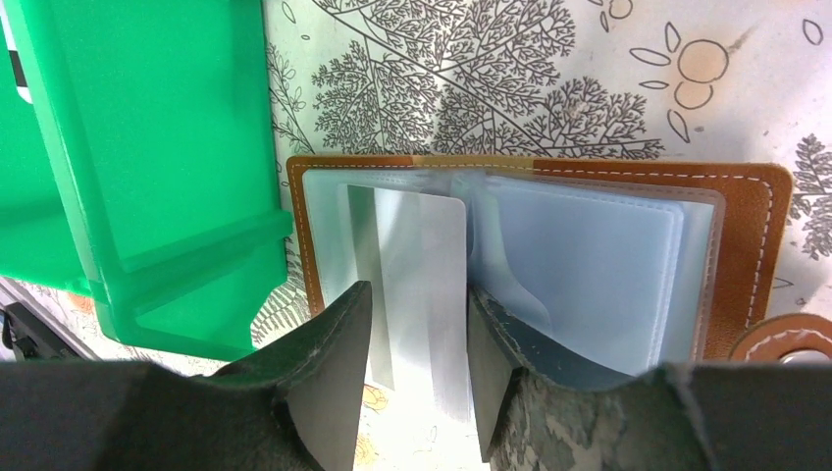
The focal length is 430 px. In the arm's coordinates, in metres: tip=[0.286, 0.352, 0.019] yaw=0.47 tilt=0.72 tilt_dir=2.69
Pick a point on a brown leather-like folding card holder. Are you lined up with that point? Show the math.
Brown leather-like folding card holder: pixel (619, 249)
Where the gripper would land if lowered vertically: (421, 289)
Error right in the image ≈ 0.062 m
Error up in the image ≈ 0.025 m
Image right, in the arm's axes = (cos(yaw), sin(yaw)) = (cos(0.47), sin(0.47)) = (0.892, 0.453)
Image up, in the arm's axes = (-sin(yaw), cos(yaw)) = (-0.453, 0.892)
Move = error right × image right + error up × image up = 0.062 × (0.892, 0.453) + 0.025 × (-0.453, 0.892) = (0.044, 0.050) m
Target = tip + move = (0.286, 0.352) + (0.044, 0.050) = (0.330, 0.402) m
Distance to move = √(0.044² + 0.050²) = 0.067 m
Lined up (within 0.02 m)? 0.067 ≥ 0.02, so no
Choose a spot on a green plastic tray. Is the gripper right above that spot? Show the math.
Green plastic tray: pixel (145, 69)
Where the gripper would land if lowered vertically: (421, 289)
Error right in the image ≈ -0.062 m
Error up in the image ≈ 0.073 m
Image right, in the arm's axes = (cos(yaw), sin(yaw)) = (cos(0.47), sin(0.47)) = (0.892, 0.453)
Image up, in the arm's axes = (-sin(yaw), cos(yaw)) = (-0.453, 0.892)
Move = error right × image right + error up × image up = -0.062 × (0.892, 0.453) + 0.073 × (-0.453, 0.892) = (-0.088, 0.037) m
Target = tip + move = (0.286, 0.352) + (-0.088, 0.037) = (0.198, 0.389) m
Distance to move = √((-0.088)² + 0.037²) = 0.095 m
Lined up (within 0.02 m)? 0.095 ≥ 0.02, so no
